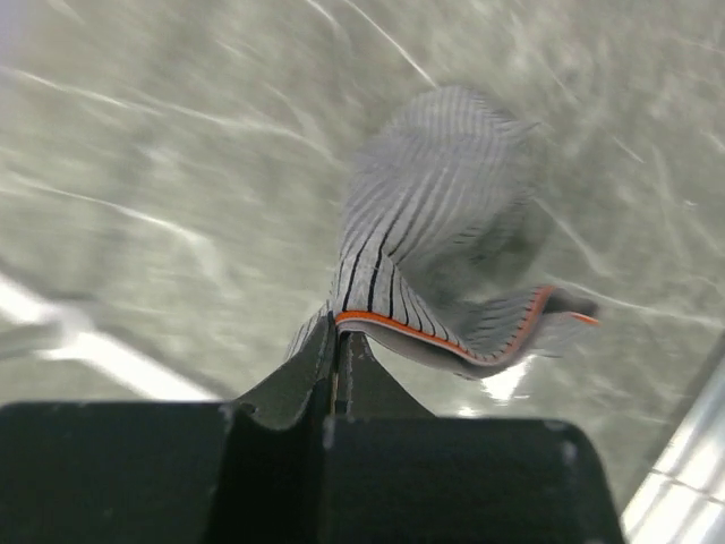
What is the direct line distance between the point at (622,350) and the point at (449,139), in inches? The distance is about 8.9 in.
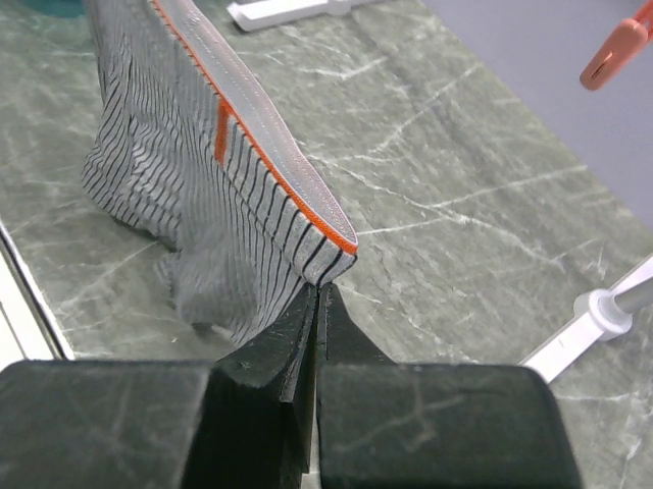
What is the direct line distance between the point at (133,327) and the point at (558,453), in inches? The distance is about 15.1 in.
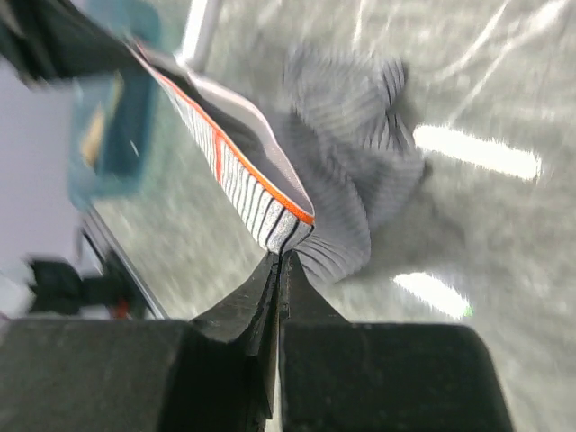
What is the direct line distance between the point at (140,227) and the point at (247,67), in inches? The distance is about 13.1 in.
